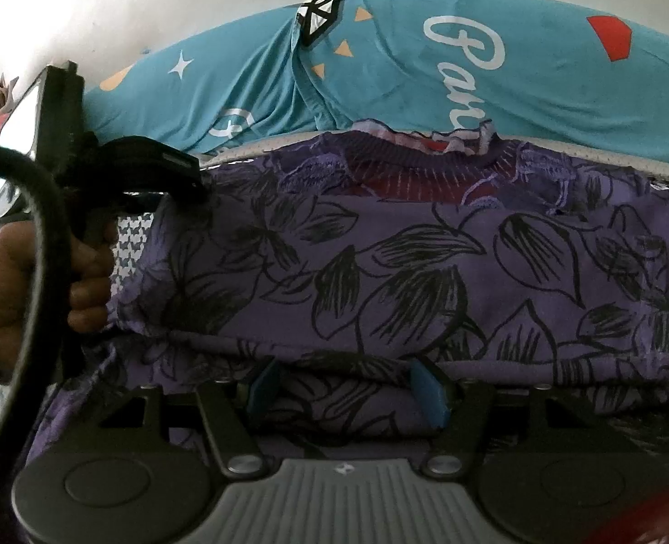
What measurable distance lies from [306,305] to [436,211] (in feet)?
0.34

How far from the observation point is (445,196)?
24.2cm

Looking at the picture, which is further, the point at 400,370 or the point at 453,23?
the point at 453,23

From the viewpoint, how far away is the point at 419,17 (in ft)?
0.92

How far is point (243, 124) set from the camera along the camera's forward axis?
1.307 ft

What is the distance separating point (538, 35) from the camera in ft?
0.80

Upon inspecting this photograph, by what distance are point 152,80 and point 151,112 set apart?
0.05 metres

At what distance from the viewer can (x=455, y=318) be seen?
0.17m

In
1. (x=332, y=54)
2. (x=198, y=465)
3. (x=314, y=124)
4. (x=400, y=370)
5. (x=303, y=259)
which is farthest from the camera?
(x=314, y=124)

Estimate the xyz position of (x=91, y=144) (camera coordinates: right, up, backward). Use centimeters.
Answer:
(-15.0, 8.0, -15.9)

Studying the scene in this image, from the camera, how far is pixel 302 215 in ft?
0.82

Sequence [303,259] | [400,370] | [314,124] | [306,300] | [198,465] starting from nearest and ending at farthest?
[198,465] < [400,370] < [306,300] < [303,259] < [314,124]

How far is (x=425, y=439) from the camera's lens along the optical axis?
143 mm

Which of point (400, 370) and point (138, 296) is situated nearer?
point (400, 370)

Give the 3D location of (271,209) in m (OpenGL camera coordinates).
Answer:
(-0.050, 0.050, -0.265)

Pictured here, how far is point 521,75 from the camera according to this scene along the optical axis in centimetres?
27.3

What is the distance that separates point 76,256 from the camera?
0.534 feet

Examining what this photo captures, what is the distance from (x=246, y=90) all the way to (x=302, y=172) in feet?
0.62

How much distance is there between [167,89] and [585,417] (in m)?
0.56

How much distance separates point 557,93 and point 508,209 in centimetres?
19.2

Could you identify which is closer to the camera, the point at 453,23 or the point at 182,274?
the point at 182,274

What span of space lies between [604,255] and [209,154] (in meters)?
0.47

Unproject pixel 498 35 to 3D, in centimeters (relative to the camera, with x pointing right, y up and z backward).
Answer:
(16.8, 25.0, -26.0)
